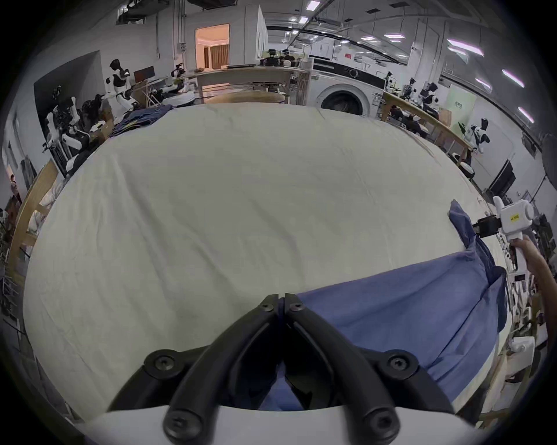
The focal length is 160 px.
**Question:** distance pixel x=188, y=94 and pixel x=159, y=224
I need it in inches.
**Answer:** 147.2

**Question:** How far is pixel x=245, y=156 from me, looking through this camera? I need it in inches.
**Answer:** 12.2

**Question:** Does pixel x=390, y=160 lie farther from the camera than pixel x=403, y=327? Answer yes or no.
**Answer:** Yes.

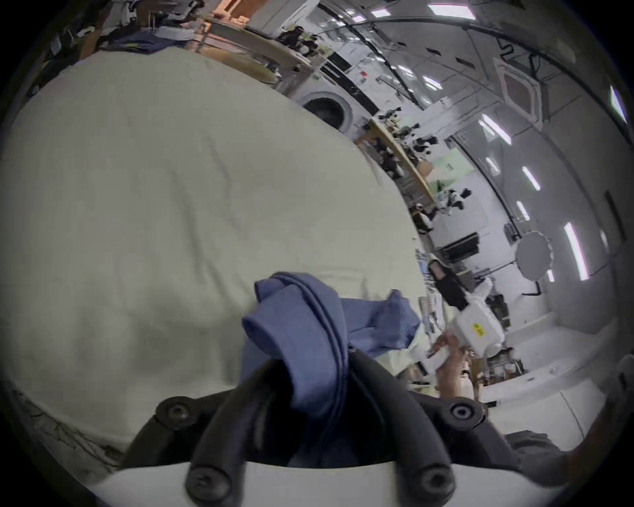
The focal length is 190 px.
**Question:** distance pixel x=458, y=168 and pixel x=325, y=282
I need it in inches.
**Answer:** 223.9

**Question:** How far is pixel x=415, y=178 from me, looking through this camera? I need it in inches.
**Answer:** 69.6

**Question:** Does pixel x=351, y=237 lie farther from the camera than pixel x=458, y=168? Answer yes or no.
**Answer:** No.

